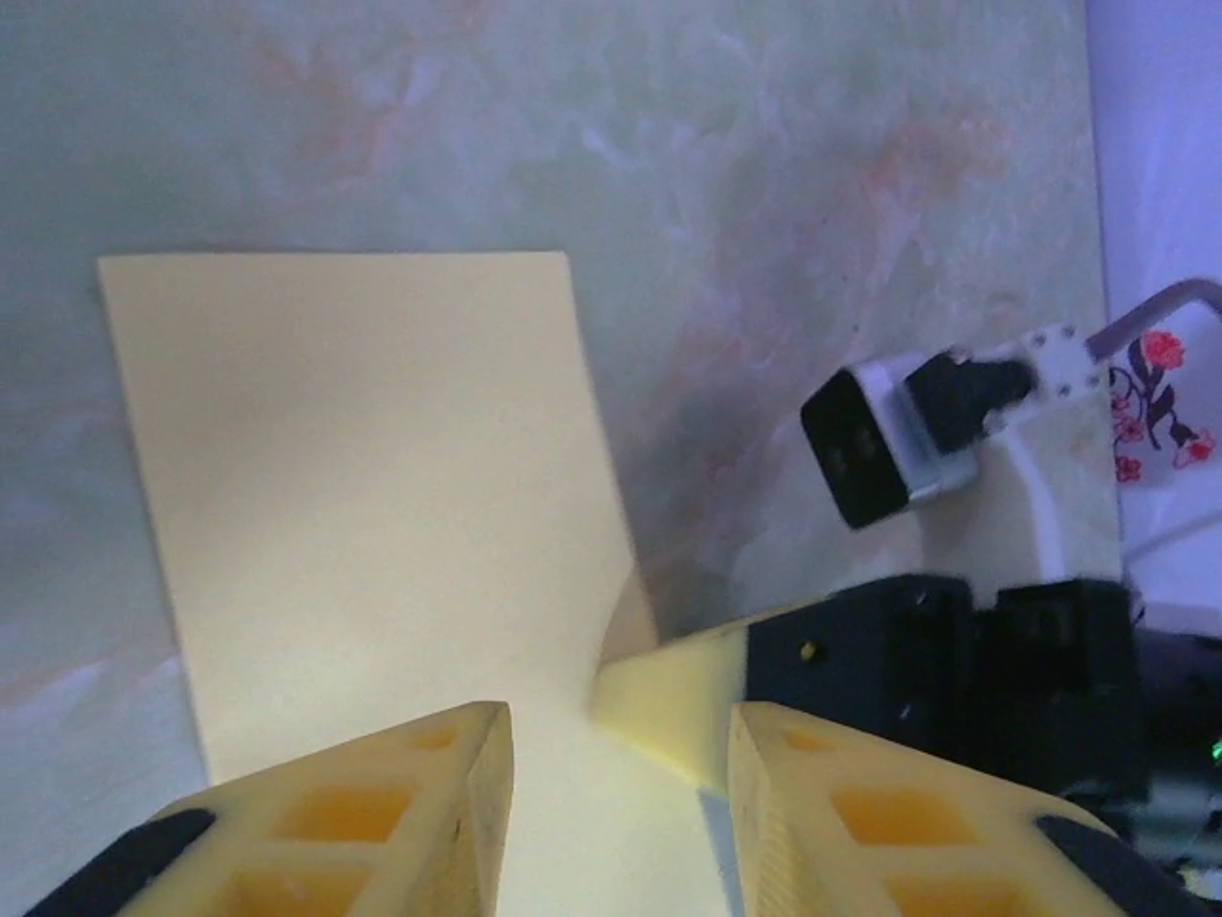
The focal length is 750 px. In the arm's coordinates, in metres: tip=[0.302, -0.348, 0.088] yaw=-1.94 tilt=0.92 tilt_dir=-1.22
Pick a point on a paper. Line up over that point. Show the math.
Paper: pixel (361, 499)
Going straight down, the gripper lands at: (359, 615)
Offset right in the picture ≈ 0.000 m
Offset up in the picture ≈ 0.023 m
Picture right, in the arm's axes = (cos(yaw), sin(yaw)) = (cos(-1.94), sin(-1.94)) = (-0.361, -0.933)
Picture up, in the arm's axes = (-sin(yaw), cos(yaw)) = (0.933, -0.361)
Move = offset right · picture right + offset up · picture up = 0.000 · (-0.361, -0.933) + 0.023 · (0.933, -0.361) = (0.021, -0.008) m
Goal = tip + move = (0.302, -0.348) + (0.021, -0.008) = (0.323, -0.356) m
Length of the move = √(0.021² + (-0.008)²) = 0.022 m
Lined up already (within 0.02 m)? 0.022 ≥ 0.02, so no
